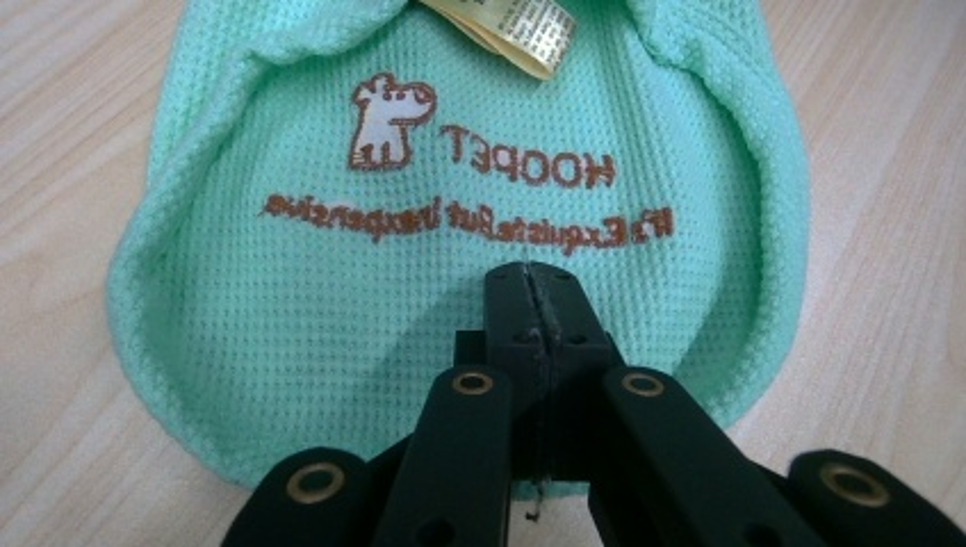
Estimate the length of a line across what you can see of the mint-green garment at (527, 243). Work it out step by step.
True size ≈ 14.8 cm
Edge pixels: (124, 243), (807, 243)
Size in pixels = 807 - 124 = 683 px
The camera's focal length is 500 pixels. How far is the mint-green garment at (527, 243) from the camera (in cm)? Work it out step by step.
Depth = focal length × true size / size in pixels = 500 × 14.8 / 683 = 10.8 cm
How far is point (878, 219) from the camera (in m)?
0.130
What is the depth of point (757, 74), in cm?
12.8
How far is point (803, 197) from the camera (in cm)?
12.5
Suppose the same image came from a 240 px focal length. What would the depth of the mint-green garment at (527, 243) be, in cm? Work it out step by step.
Depth = focal length × true size / size in pixels = 240 × 14.8 / 683 = 5.2 cm
